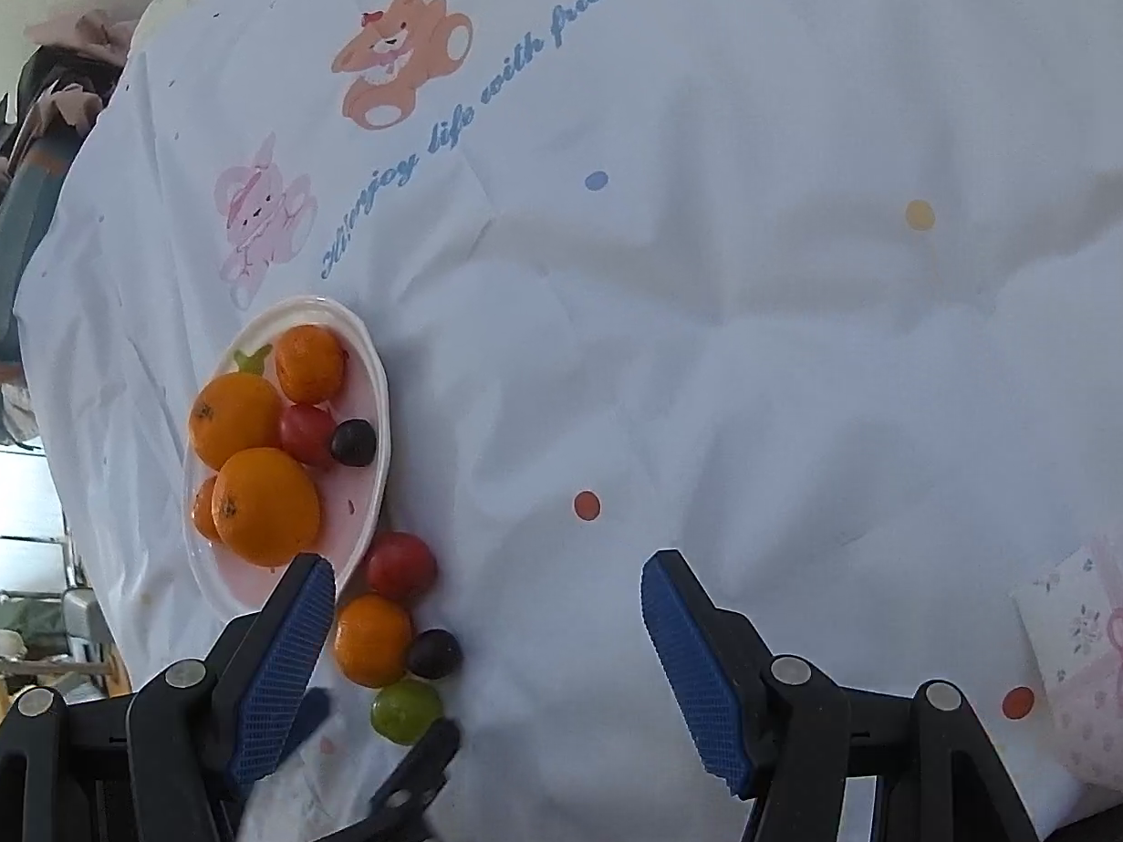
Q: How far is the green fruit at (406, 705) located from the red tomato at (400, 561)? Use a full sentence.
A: Between the green fruit at (406, 705) and the red tomato at (400, 561), the distance is 65 millimeters.
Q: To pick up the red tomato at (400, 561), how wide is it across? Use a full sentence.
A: Side to side, the width of the red tomato at (400, 561) is about 32 millimeters.
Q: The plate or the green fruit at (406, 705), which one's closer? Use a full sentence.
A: Depth-wise, of the green fruit at (406, 705) and the plate, the nearer is the green fruit.
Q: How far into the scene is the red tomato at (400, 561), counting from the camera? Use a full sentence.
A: The depth of the red tomato at (400, 561) is 238 millimeters.
